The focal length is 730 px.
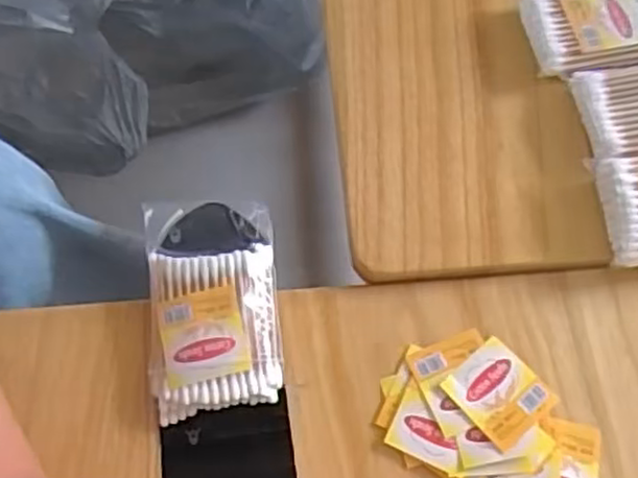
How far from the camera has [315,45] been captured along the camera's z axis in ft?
3.048

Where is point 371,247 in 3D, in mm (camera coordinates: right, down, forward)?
(27, 5, 372)

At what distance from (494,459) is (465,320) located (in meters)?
0.068

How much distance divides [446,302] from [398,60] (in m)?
0.147

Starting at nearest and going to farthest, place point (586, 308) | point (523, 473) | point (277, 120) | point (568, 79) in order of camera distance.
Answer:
point (523, 473) → point (586, 308) → point (568, 79) → point (277, 120)

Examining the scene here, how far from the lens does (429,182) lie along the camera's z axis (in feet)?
1.269

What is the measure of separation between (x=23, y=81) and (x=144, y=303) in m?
0.574

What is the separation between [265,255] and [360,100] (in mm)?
108

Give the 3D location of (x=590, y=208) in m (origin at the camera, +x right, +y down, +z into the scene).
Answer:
(0.141, -0.016, 0.379)

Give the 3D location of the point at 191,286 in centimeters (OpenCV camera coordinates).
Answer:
(-6.2, 2.3, 35.9)

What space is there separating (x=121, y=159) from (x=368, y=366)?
601mm

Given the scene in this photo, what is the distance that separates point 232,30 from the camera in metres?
0.971

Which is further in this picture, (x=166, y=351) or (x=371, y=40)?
(x=371, y=40)

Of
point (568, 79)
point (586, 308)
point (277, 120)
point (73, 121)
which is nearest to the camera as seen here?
point (586, 308)

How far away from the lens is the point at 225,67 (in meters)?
0.986

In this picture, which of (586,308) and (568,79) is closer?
(586,308)

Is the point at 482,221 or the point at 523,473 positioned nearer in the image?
the point at 523,473

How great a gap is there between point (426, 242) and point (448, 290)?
1.07 inches

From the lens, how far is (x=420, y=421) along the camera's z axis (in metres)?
0.343

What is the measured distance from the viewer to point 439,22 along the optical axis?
1.414 feet

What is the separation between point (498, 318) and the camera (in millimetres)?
365

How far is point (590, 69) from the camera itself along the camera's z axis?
402mm

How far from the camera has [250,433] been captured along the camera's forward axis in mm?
344
